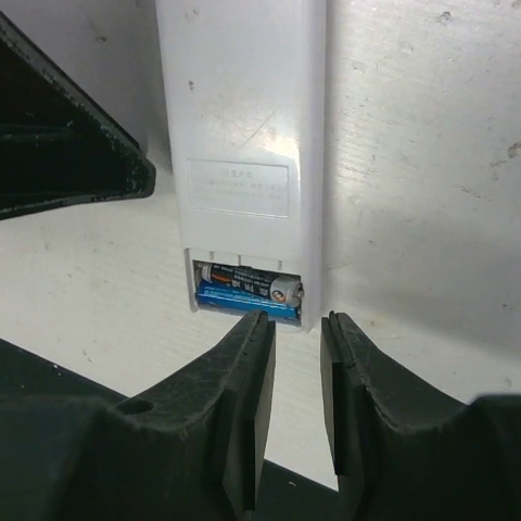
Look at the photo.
**Using the remote control @ (241, 130) as the anchor, which vertical direction in the image is the batteries @ (245, 294)? Select up or down.
A) down
B) up**
A)

**The batteries @ (245, 294) left of gripper?
A) No
B) Yes**
B)

**To back off from the remote control @ (241, 130), should the gripper slide right or left?
A) left
B) right**
B)

**Hey, if I nudge the gripper 8.1 cm forward, are the fingertips going to end up past the remote control @ (241, 130)?
A) Yes
B) No**
A)

